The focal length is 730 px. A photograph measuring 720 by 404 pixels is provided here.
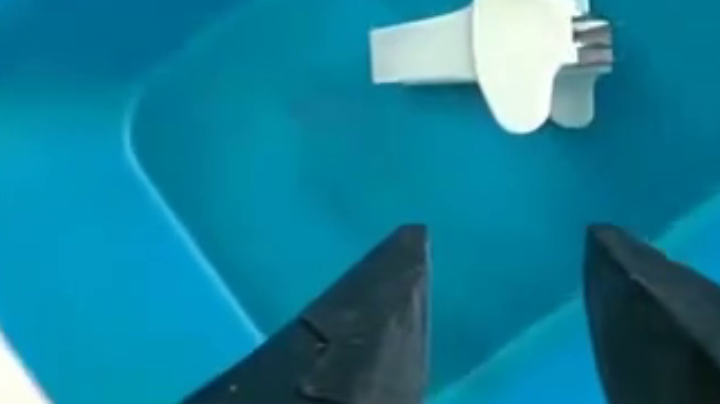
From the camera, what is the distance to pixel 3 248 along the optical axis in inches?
5.43

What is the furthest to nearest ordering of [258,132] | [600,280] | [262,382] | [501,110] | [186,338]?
[258,132] > [186,338] > [501,110] > [600,280] > [262,382]

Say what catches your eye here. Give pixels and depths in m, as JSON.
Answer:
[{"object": "white staple remover", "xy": [501, 50], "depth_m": 0.135}, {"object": "blue bin", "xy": [52, 150], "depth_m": 0.164}]

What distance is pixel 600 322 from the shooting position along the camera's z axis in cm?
9.4

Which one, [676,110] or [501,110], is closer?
[501,110]

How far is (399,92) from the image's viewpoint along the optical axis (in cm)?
18.1

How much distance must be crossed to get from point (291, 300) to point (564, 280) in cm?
7.0

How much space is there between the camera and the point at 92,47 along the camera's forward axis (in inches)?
6.29

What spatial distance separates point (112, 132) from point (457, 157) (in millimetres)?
86

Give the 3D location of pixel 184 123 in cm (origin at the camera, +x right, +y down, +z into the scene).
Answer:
(-4.4, -2.1, 19.0)

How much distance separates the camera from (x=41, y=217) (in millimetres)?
151

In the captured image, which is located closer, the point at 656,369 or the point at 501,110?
the point at 656,369

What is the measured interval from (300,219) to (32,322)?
7.1 cm

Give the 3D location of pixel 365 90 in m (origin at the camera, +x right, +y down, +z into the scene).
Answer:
(0.002, -0.029, 0.183)

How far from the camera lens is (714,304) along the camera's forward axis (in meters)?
0.074

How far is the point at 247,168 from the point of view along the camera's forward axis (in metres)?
0.189

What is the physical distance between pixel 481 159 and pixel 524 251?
2.6 cm

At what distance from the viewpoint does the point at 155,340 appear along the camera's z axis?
15.8 centimetres
